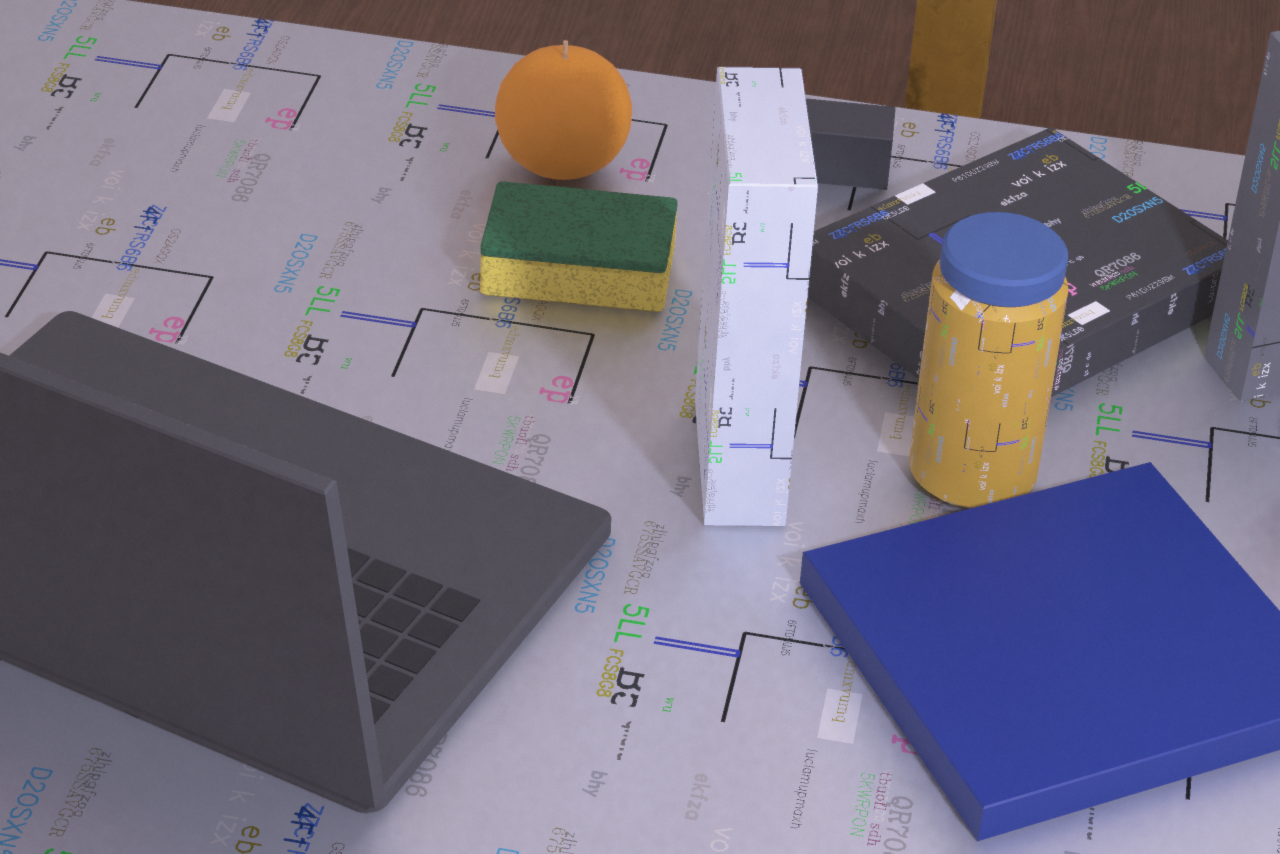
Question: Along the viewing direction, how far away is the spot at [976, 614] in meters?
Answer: 1.28 metres.

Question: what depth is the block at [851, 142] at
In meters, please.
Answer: 1.55 metres.

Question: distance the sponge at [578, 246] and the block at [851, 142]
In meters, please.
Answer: 0.18 metres.

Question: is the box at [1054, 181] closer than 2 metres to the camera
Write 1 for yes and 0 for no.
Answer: 1

